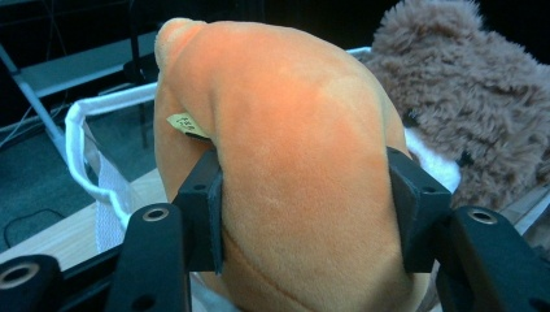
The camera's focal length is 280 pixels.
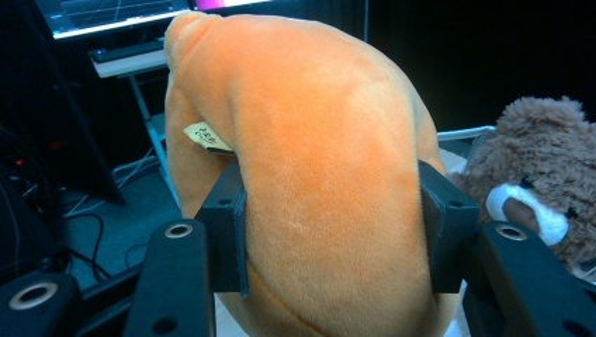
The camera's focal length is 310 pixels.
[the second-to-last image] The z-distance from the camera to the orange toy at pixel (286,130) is 79mm.
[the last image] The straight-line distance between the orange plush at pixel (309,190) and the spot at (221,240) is 25mm.
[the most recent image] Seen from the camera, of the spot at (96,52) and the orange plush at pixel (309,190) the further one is the spot at (96,52).
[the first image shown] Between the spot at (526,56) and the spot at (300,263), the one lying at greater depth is the spot at (526,56).
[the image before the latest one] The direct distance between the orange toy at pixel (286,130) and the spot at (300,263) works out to 35mm.
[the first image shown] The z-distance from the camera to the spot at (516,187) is 165mm.
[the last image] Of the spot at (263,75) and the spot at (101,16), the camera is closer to the spot at (263,75).
